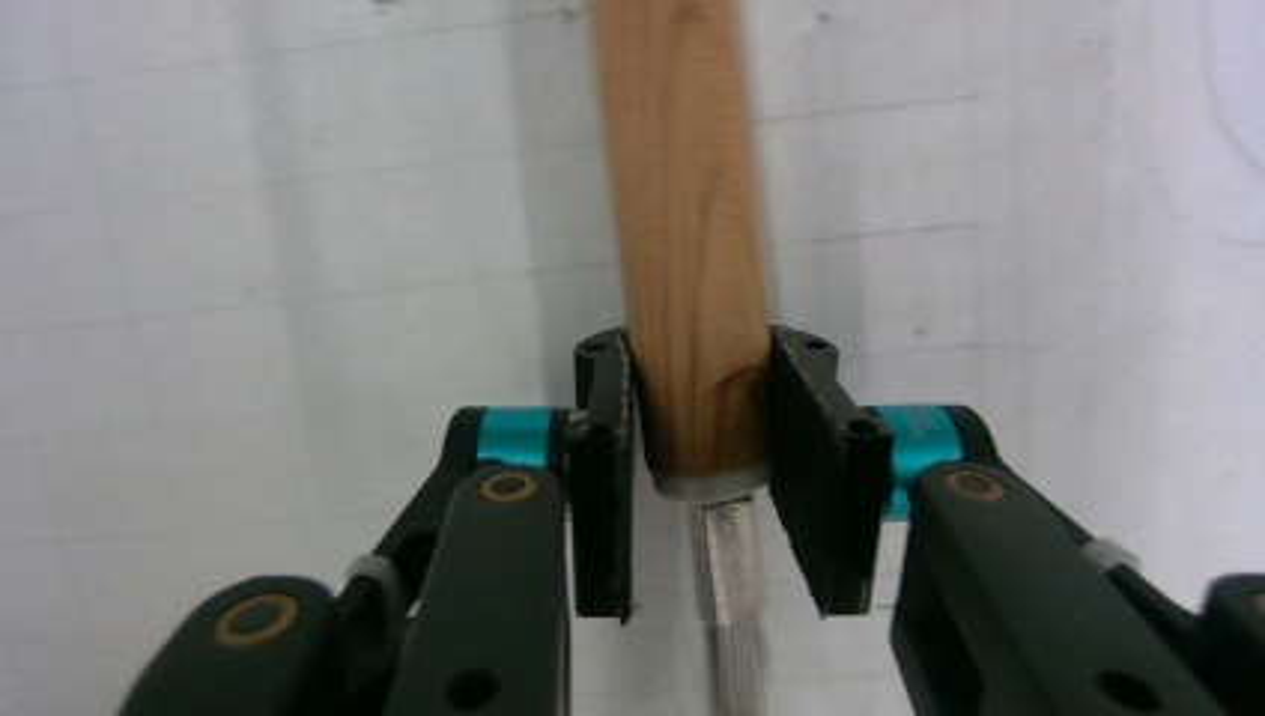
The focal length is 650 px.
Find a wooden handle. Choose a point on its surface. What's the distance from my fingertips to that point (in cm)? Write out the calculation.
Where the fingertips would meet: pixel (682, 407), depth: about 11.2 cm
Wooden handle: pixel (669, 49), depth: about 7.9 cm
Forward = object depth - fingertip depth = 7.9 - 11.2 = -3.3 cm
Right of the fingertips: about -0.4 cm
Down from the fingertips: about -4.6 cm
Total distance = sqrt(forward^2 + right^2 + down^2) = sqrt((-3.3)^2 + (-0.4)^2 + (-4.6)^2) = 5.7 cm
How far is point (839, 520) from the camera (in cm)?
6.8
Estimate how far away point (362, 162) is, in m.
0.10
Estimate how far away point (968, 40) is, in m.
0.09
